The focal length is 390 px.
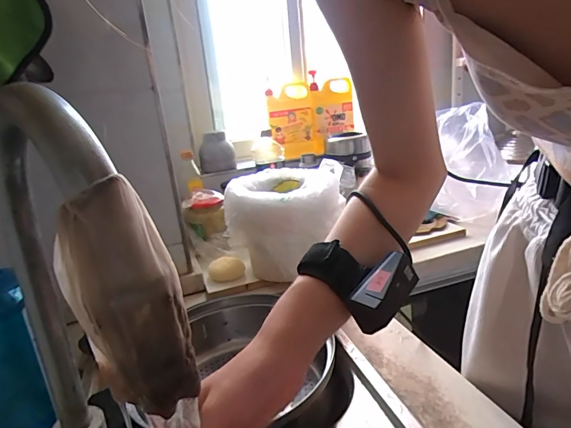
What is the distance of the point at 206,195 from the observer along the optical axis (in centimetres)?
92.1

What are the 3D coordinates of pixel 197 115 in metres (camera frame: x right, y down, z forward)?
(-0.250, -0.279, 1.107)

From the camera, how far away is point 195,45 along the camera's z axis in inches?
42.50

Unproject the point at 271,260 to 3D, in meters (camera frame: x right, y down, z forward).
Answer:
(-0.028, 0.091, 0.761)

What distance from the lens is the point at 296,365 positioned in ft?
0.989

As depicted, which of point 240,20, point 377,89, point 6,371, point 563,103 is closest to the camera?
point 563,103

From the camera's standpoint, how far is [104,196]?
0.513 feet

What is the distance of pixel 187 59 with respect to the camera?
3.433ft

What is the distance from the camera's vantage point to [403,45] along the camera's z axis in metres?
0.290

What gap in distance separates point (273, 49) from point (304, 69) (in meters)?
0.109

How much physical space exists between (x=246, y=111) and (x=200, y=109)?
0.456ft

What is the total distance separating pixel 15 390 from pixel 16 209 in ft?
0.997

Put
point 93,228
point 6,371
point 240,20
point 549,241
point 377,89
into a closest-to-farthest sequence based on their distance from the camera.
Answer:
point 93,228 < point 377,89 < point 549,241 < point 6,371 < point 240,20

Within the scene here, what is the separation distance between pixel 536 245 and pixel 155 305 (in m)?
0.386

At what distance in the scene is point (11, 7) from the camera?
1.475 ft

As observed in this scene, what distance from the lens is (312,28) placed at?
46.61 inches

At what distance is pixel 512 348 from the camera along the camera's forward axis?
0.462m

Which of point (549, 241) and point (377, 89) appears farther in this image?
point (549, 241)

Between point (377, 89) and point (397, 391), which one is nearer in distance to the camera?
point (377, 89)

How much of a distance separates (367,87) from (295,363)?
230 millimetres

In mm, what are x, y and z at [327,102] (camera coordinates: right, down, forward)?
(130, -345, 1203)

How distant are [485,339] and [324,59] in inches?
38.14

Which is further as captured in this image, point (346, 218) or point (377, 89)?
point (346, 218)
